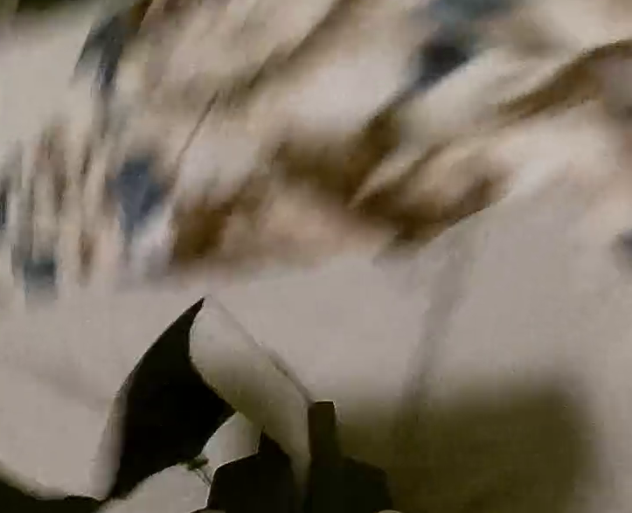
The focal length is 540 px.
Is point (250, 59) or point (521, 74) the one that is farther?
point (250, 59)

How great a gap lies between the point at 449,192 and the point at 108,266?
17.3cm

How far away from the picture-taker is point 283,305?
0.220m

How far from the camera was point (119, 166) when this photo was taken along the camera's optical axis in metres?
0.274

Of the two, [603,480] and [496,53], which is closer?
[603,480]

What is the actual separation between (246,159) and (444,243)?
9.7cm

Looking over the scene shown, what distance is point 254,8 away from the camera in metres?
0.254

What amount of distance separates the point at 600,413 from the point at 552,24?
5.89 inches

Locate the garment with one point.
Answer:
(250, 367)

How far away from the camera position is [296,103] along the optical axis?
231 millimetres

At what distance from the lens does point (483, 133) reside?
7.72 inches

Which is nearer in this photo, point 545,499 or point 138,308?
point 545,499

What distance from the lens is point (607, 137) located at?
17.6 centimetres

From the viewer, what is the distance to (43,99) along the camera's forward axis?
0.323m

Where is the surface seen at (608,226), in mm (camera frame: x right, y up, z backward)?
(104, 12, -172)

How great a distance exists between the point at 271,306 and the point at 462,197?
0.290 ft

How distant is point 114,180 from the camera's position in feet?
0.898

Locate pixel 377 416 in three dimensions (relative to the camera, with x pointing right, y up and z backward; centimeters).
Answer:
(2.3, -6.0, -19.5)
